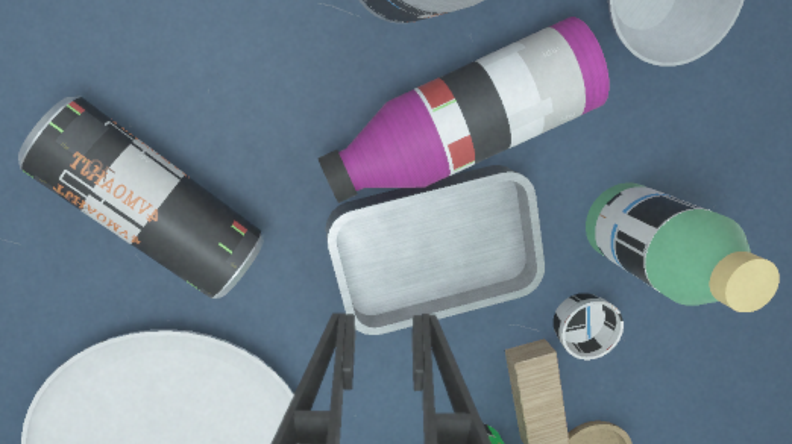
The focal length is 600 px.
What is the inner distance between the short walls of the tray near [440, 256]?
Around 0.128 m
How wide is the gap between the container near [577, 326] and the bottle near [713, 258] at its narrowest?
Around 0.028 m
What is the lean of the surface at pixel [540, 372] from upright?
Around 90°
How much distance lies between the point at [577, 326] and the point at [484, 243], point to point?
Around 0.106 m
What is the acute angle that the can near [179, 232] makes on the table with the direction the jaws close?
Around 40°
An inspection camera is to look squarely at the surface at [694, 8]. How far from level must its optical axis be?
Around 31°
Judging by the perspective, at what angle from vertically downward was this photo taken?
Around 18°
